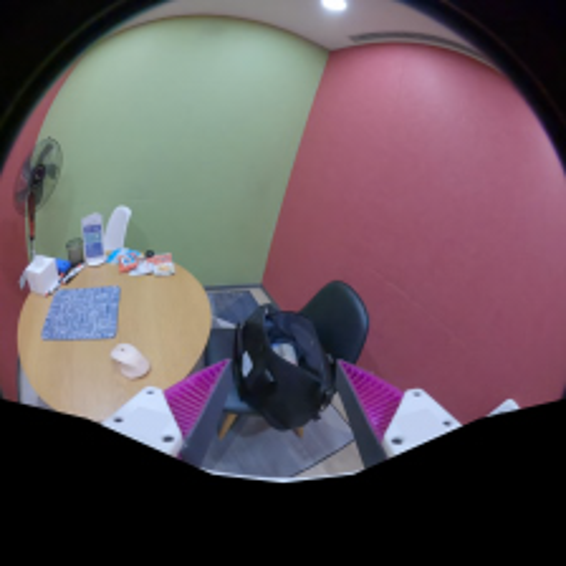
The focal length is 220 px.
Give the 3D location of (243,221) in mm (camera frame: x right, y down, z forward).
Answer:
(-328, -508, 1770)

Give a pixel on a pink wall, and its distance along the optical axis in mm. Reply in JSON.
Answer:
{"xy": [430, 178], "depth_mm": 817}

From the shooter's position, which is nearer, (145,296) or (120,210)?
(145,296)

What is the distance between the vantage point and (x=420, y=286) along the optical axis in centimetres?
94.3

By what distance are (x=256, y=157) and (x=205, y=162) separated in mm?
397

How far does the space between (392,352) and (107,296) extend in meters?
1.347

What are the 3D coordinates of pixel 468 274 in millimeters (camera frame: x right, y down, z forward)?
(830, -36, 722)

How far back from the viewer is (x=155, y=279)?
71.5cm

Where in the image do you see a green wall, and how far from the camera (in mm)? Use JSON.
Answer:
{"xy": [178, 127], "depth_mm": 1092}

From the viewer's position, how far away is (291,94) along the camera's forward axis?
1.293m

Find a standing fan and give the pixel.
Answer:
(41, 178)

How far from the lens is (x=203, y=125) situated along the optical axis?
1172 millimetres

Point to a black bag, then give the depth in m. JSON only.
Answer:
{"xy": [279, 362], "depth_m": 0.561}

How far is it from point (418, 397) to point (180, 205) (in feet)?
5.593

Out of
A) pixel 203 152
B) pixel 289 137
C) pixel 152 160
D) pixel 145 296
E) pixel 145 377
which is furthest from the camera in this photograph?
pixel 289 137

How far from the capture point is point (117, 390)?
0.329 meters

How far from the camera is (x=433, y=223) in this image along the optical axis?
0.855 meters

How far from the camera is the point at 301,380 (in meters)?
0.541

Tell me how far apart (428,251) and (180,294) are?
1.085 metres

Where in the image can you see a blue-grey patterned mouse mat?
[82, 312]

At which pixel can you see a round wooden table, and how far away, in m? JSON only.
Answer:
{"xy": [168, 309], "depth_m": 0.609}

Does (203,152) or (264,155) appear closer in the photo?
(203,152)

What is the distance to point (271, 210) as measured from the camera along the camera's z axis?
1845 mm
